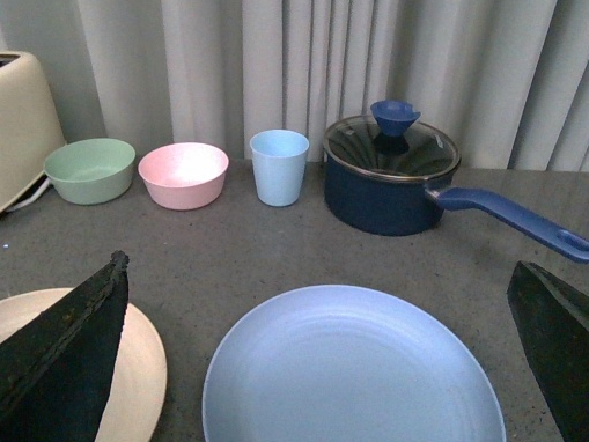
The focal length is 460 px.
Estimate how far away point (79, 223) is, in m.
0.562
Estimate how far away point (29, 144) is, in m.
0.603
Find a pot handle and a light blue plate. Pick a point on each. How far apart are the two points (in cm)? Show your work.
Pot handle: at (571, 245), depth: about 40.3 cm
Light blue plate: at (326, 362), depth: about 39.4 cm
Offset across the image: about 23.8 cm
Depth offset = 40.3 - 39.4 = 0.9 cm
Distance = sqrt(offset across the image^2 + depth offset^2) = sqrt(23.8^2 + 0.9^2) = 23.8 cm
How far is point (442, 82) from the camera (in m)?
0.639
